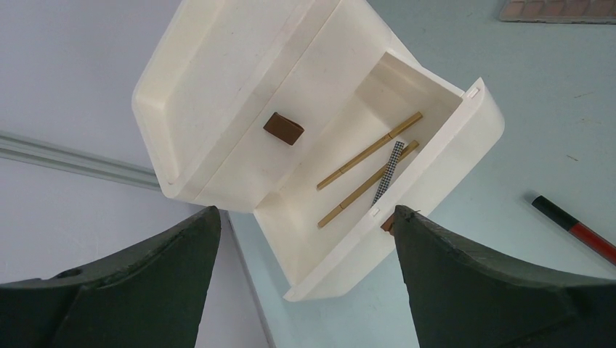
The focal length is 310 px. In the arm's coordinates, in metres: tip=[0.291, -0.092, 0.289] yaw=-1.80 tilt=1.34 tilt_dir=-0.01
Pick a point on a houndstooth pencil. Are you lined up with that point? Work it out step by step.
Houndstooth pencil: pixel (388, 173)
Where the gripper would land, going straight down: (476, 259)
Error right in the picture ≈ -0.049 m
Error up in the picture ≈ 0.087 m
Picture right, in the arm's axes = (cos(yaw), sin(yaw)) = (cos(-1.80), sin(-1.80)) = (-0.227, -0.974)
Picture up, in the arm's axes = (-sin(yaw), cos(yaw)) = (0.974, -0.227)
Move = error right × picture right + error up × picture up = -0.049 × (-0.227, -0.974) + 0.087 × (0.974, -0.227) = (0.096, 0.028) m
Target = tip + move = (0.291, -0.092) + (0.096, 0.028) = (0.387, -0.064) m
Length of the move = √(0.096² + 0.028²) = 0.100 m
Lined up (within 0.02 m)? 0.100 ≥ 0.02, so no
